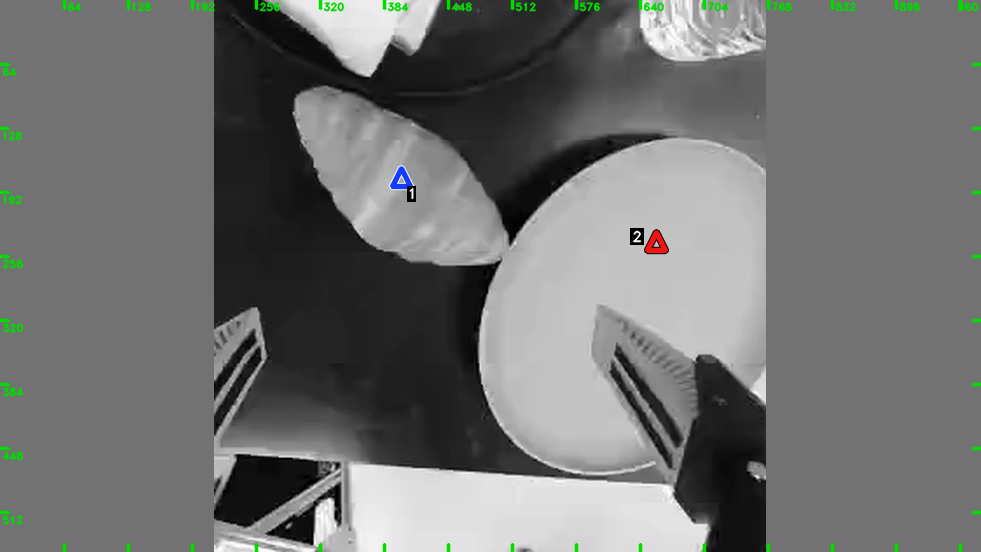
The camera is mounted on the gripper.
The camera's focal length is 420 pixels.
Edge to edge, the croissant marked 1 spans 6.4 cm.
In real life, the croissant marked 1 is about 13.2 cm long.
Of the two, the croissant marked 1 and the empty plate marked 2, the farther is the empty plate.
